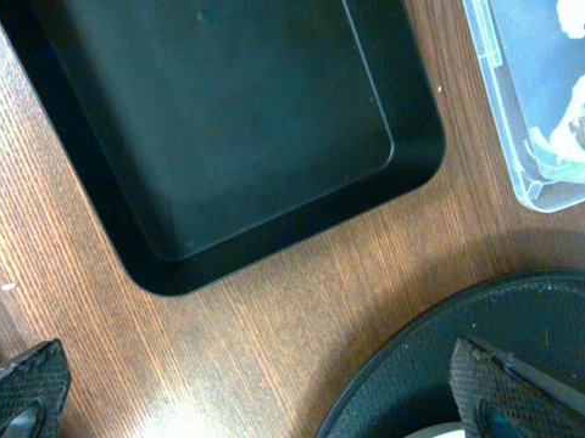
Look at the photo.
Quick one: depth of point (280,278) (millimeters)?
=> 259 millimeters.
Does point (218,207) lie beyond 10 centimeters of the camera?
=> Yep.
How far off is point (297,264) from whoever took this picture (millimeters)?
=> 261 millimeters.
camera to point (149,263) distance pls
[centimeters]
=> 22.3 centimeters.
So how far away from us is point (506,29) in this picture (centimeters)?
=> 26.7 centimeters.
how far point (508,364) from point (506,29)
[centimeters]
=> 26.1 centimeters.
